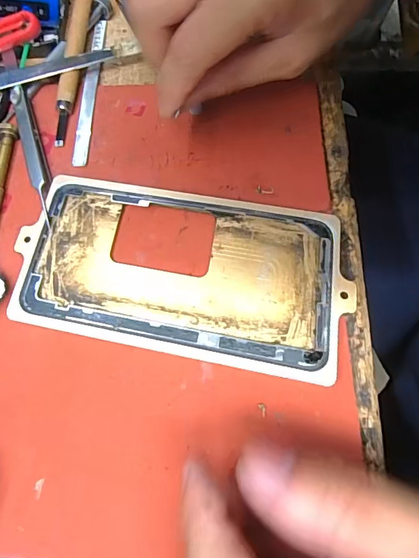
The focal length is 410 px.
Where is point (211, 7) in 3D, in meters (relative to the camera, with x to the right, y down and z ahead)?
(0.001, -0.115, 0.153)

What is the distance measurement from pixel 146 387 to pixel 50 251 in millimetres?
88

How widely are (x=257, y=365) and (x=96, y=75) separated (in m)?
0.208

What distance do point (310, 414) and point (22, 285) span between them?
6.10 inches

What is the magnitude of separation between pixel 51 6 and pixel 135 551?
1.027 feet

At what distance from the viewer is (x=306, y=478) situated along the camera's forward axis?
158mm

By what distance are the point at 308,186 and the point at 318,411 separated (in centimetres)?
11.6

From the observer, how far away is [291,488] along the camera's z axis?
0.156 m

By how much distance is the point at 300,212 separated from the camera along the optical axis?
225 mm

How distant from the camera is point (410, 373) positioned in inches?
16.75

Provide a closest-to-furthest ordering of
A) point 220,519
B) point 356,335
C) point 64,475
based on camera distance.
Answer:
point 220,519, point 64,475, point 356,335

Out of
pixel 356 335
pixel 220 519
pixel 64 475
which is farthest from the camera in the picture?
pixel 356 335

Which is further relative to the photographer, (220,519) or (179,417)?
(179,417)

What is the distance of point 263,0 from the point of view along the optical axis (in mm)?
149

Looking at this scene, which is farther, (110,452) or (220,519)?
(110,452)

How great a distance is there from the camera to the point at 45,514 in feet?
0.648

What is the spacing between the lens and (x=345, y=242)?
0.775 feet

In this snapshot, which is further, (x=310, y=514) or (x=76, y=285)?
(x=76, y=285)

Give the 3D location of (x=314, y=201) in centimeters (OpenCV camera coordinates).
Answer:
(5.8, -4.7, 23.4)

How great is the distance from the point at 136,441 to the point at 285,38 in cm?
20.4

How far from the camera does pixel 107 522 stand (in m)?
0.198

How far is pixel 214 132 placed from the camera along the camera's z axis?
24.4 cm

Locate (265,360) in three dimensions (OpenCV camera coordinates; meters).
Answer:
(0.025, 0.035, 0.208)
